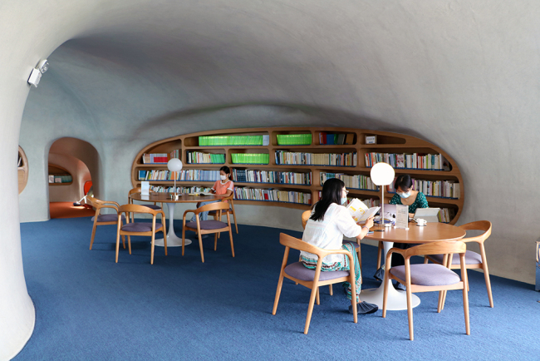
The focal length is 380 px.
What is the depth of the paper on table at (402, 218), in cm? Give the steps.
Edge pixels: (402, 204), (401, 228)
Physical span ~ 23.1 cm
Apparent span = sqrt((402 - 401)**2 + (228 - 204)**2) = 24 px
Depth = focal length * physical span / apparent span = 380 * 23.1 / 24 = 365.8 cm
